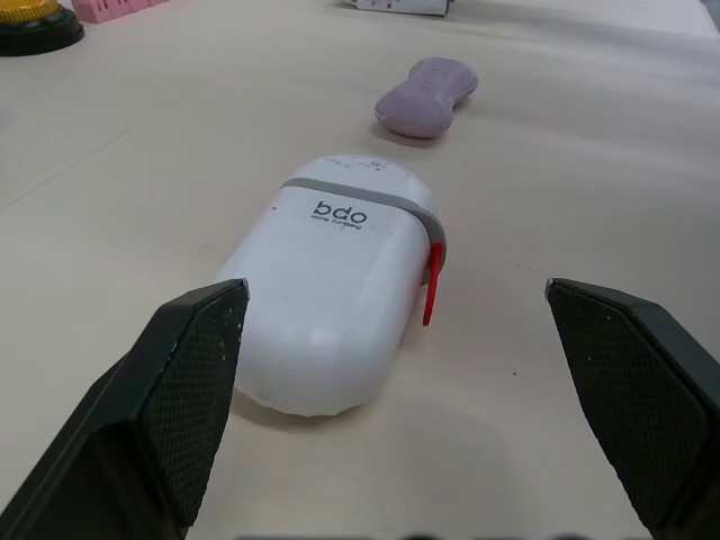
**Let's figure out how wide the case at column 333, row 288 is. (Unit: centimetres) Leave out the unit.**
6.1

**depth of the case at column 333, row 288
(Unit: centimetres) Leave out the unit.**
13.0

